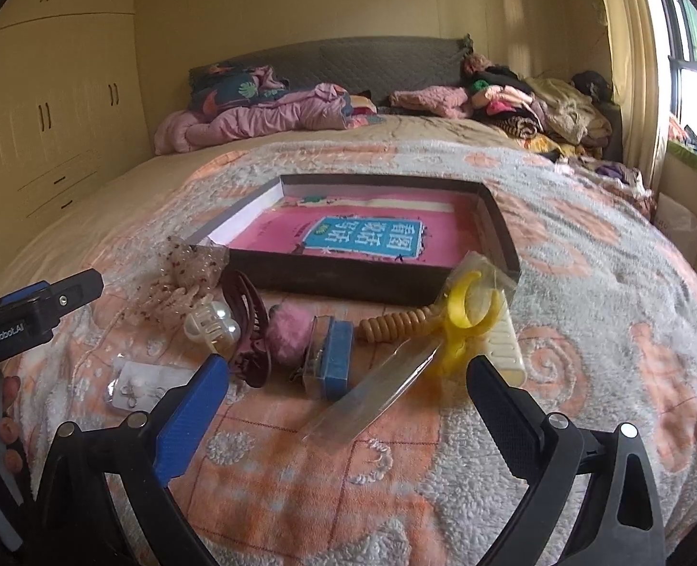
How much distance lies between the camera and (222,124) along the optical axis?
1.196 meters

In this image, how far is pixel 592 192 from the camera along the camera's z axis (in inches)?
17.25

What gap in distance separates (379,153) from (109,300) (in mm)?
624

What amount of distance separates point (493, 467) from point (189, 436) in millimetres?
143

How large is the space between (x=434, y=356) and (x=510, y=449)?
0.288 feet

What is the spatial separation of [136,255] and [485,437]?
437 millimetres

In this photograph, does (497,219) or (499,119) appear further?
(499,119)

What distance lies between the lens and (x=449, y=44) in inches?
57.30

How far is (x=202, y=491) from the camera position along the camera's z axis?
4.58 inches

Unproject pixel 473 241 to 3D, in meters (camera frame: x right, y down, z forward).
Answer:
(0.134, -0.044, 0.293)

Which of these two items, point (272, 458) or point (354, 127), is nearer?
point (272, 458)

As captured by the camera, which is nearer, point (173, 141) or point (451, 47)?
point (173, 141)

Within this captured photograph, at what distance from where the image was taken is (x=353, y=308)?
222 millimetres

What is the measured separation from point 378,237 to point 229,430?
22.8cm

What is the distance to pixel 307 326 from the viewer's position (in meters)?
0.174

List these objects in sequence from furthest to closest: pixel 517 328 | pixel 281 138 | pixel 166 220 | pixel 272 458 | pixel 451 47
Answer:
pixel 451 47 > pixel 281 138 > pixel 166 220 > pixel 517 328 > pixel 272 458

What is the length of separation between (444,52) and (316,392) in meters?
2.204

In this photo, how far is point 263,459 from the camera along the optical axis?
0.442ft

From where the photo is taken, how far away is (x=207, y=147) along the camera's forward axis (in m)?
1.258

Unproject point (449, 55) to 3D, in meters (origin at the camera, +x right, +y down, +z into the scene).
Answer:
(0.696, -1.550, 1.479)

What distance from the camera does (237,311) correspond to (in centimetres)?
20.8

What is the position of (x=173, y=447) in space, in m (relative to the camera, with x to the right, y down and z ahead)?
(-0.049, 0.047, 0.062)

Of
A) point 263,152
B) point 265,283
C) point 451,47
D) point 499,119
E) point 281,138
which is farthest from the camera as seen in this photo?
point 451,47
